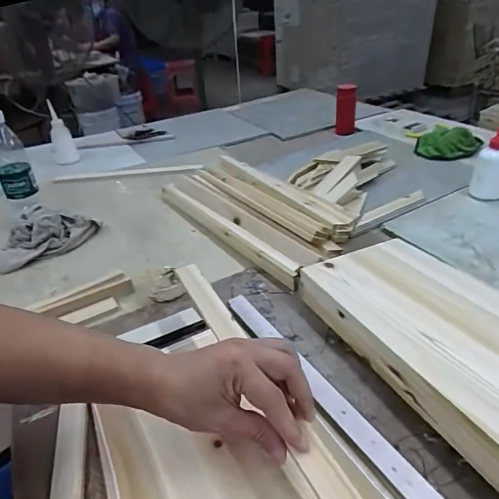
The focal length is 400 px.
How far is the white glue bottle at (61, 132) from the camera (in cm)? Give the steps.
Opposite edges: (47, 99), (72, 164)
Real size ≈ 21.1 cm
Size in pixels = √((72 − 47)² + (164 − 99)²) = 70 px
Depth = focal length × real size ÷ size in pixels = 400 × 21.1 ÷ 70 = 120.6 cm
